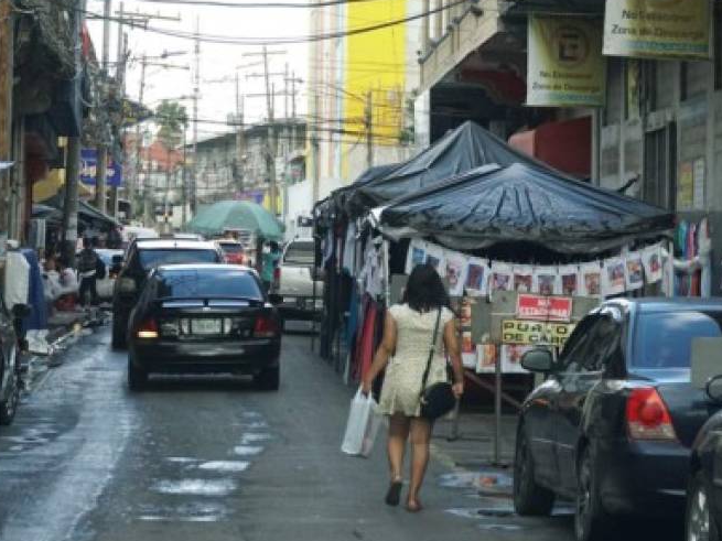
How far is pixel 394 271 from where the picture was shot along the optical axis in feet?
72.0

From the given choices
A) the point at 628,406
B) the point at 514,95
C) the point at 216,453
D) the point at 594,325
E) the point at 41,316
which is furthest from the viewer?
the point at 514,95

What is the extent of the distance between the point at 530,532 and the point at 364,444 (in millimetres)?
1823

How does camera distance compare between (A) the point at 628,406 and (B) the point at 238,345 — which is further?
(B) the point at 238,345

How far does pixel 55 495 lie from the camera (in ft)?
42.4

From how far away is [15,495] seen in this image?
1290cm

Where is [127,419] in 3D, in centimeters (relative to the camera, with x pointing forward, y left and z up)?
(1921, 252, -160)

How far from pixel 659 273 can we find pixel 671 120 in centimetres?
647

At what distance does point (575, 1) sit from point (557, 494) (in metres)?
17.6

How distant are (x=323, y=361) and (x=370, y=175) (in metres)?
4.24

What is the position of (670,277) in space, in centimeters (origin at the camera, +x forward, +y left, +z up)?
(2126, -364, -8)

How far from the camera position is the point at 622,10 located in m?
22.2

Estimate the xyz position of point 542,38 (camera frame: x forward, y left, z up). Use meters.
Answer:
(28.94, -2.92, 3.74)

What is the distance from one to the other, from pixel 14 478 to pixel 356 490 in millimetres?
2696

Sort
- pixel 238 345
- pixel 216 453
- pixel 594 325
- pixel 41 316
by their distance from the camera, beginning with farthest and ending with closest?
pixel 41 316, pixel 238 345, pixel 216 453, pixel 594 325

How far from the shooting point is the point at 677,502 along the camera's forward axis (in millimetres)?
9987

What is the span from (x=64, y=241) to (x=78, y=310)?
15.2 ft

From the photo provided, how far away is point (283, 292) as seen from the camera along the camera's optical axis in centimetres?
3622

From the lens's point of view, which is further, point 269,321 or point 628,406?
point 269,321

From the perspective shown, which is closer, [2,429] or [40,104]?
[2,429]

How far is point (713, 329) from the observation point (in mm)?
11003

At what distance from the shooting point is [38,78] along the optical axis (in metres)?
40.4

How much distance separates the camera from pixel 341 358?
27.2 m
